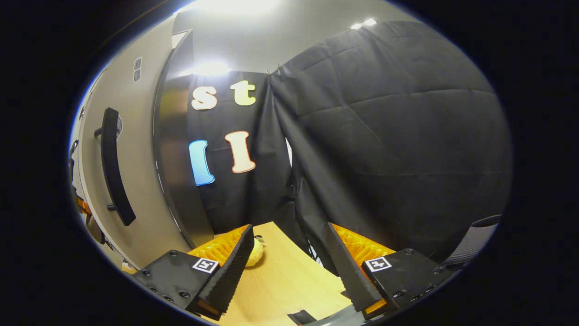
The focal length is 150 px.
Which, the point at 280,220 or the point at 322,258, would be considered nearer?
the point at 322,258

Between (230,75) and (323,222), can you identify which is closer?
(323,222)

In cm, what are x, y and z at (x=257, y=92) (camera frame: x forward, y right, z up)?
(106.2, -26.3, 65.1)

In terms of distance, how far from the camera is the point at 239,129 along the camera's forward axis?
0.942 m

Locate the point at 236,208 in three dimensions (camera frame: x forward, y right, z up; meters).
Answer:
(0.852, -0.337, -0.326)

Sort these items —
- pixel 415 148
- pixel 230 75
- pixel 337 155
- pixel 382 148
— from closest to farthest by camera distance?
1. pixel 415 148
2. pixel 382 148
3. pixel 337 155
4. pixel 230 75

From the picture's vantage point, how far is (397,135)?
1.385ft

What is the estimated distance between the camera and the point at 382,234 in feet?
1.637

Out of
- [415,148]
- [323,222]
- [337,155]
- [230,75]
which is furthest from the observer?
[230,75]

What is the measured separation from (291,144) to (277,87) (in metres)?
0.564

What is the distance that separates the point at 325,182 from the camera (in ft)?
2.478

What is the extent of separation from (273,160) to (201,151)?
48.2cm

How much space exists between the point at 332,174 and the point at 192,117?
908 mm

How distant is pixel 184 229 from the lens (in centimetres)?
25.3

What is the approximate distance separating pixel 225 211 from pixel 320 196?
22.98 inches

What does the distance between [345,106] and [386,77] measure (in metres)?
0.256

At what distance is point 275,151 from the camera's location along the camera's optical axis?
1011 millimetres

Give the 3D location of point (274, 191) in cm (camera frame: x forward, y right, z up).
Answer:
(98.0, -9.9, -21.8)

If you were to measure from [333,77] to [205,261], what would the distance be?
0.819 m

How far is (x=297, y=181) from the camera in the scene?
100.0 centimetres

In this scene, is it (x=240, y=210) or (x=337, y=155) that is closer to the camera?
(x=337, y=155)

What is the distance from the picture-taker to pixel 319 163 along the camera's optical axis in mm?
790

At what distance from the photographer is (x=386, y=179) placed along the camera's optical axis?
1.579 feet
